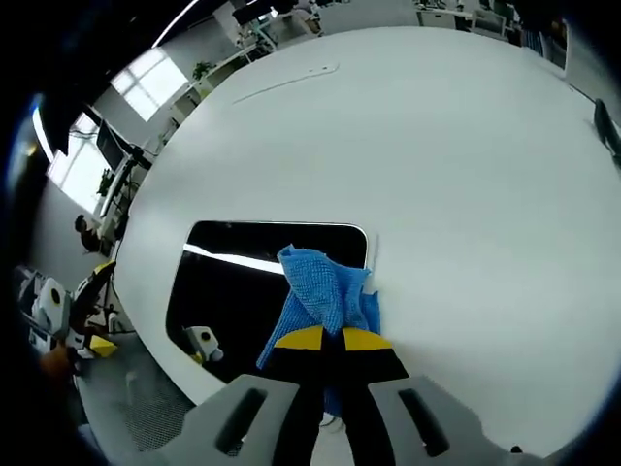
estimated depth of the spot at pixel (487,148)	14.5 centimetres
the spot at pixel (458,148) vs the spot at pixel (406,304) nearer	The spot at pixel (406,304)
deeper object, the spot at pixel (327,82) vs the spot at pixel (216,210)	The spot at pixel (327,82)
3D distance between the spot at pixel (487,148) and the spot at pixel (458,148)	3.8 centimetres
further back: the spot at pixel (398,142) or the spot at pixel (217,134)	The spot at pixel (217,134)
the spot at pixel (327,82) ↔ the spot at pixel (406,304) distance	37.6 centimetres
